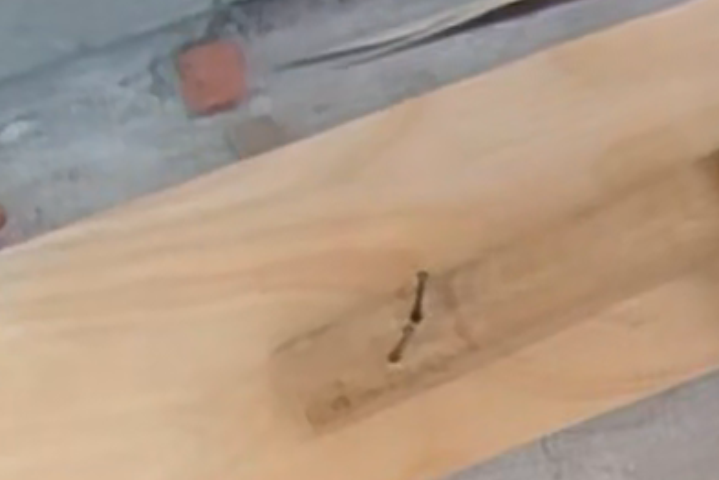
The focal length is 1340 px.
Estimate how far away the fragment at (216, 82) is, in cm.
95.6
